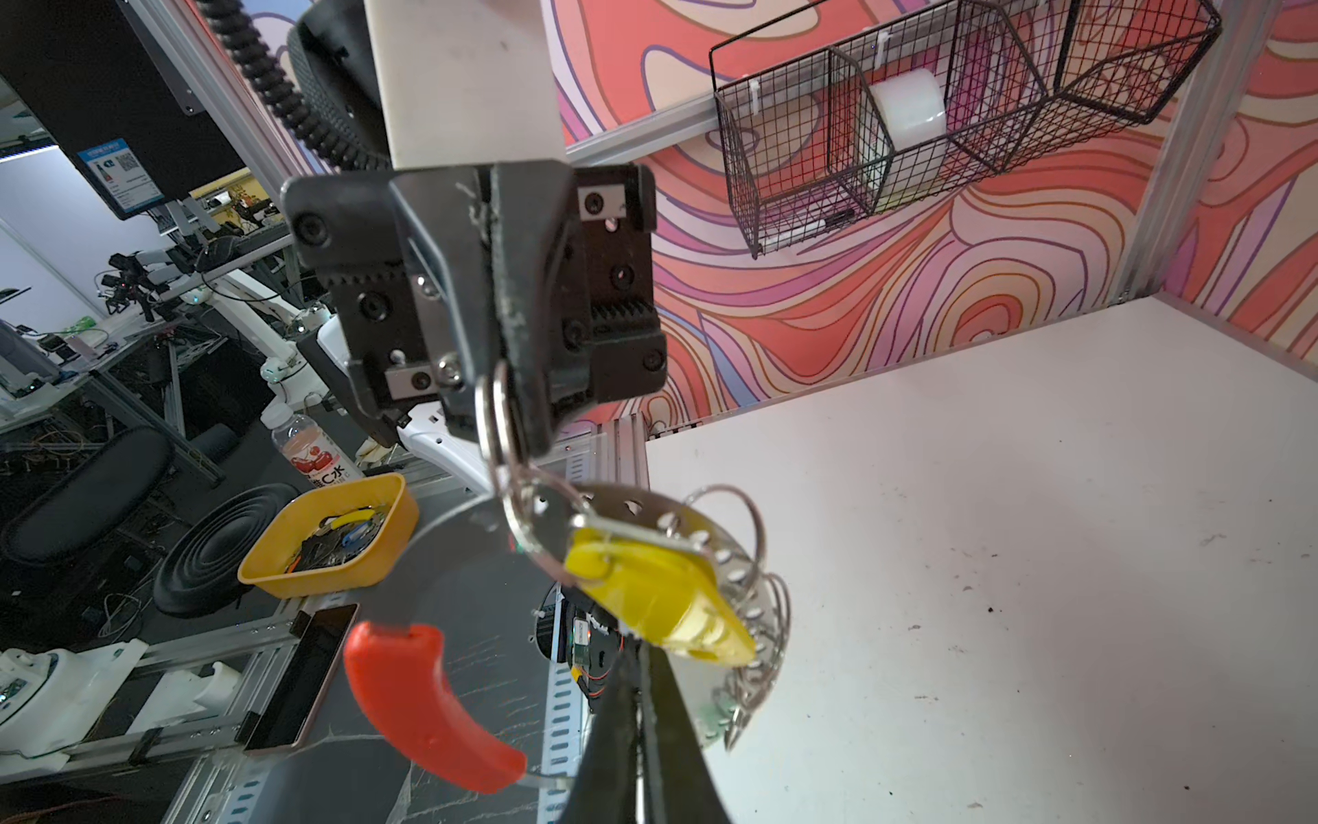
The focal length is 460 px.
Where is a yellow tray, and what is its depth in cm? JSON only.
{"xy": [382, 490], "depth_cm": 74.1}
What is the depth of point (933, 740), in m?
0.369
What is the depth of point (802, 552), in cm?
51.2
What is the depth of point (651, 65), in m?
0.494
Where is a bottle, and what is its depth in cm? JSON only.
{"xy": [304, 444], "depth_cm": 75.5}
